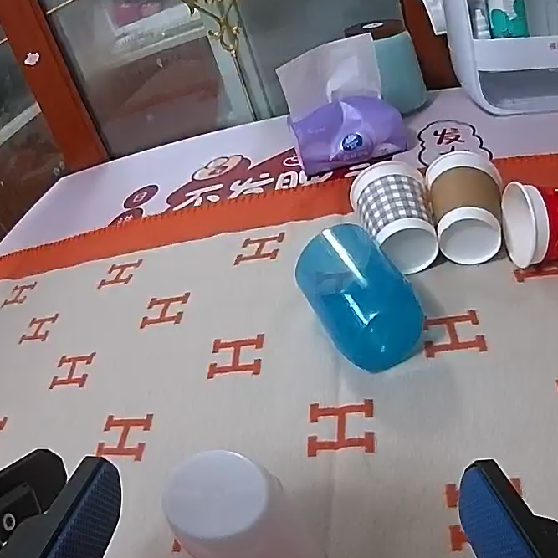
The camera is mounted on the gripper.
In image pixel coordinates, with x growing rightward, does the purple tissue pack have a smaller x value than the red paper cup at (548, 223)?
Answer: Yes.
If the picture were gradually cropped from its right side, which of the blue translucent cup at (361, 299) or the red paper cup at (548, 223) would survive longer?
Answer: The blue translucent cup.
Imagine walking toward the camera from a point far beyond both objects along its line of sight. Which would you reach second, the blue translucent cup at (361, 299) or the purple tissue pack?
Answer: The blue translucent cup.
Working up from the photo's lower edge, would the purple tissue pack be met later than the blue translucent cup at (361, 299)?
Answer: Yes.
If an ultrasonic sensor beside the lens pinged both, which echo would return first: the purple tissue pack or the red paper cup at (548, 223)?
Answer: The red paper cup.
